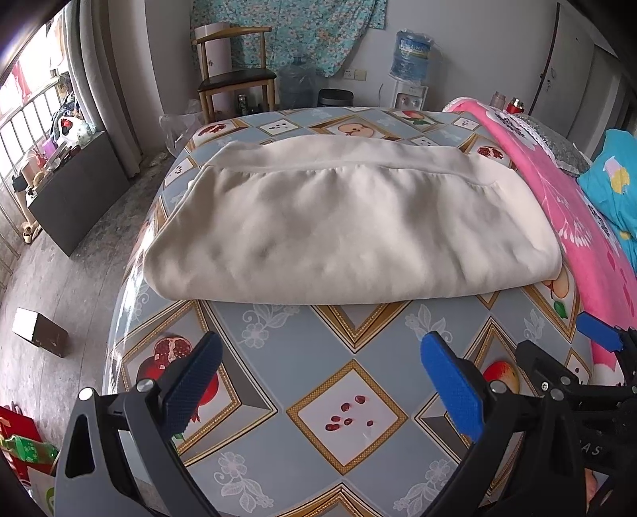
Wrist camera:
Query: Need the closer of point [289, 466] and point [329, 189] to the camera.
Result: point [289, 466]
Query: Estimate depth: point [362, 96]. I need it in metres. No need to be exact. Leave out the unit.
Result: 1.53
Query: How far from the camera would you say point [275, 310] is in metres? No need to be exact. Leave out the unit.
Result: 0.21
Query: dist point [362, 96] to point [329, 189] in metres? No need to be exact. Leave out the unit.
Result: 1.80
